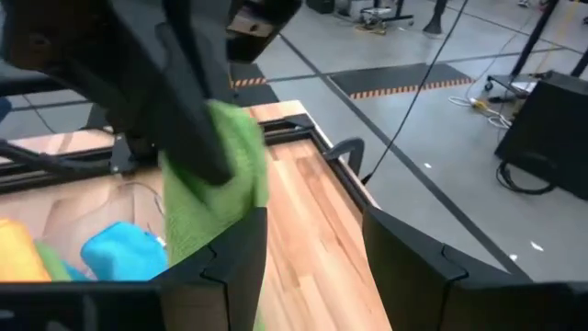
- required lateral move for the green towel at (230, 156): left
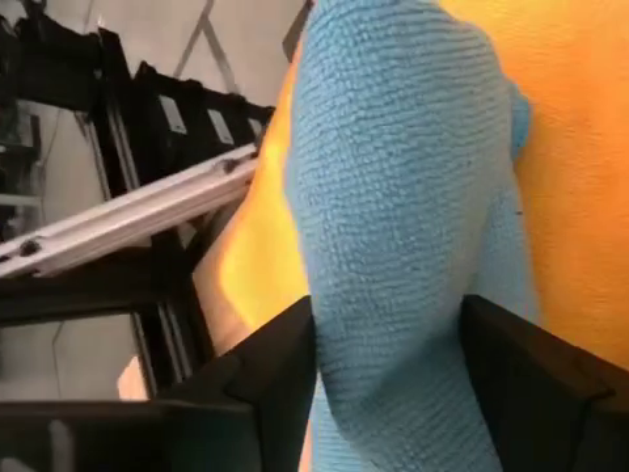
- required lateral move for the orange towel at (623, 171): right
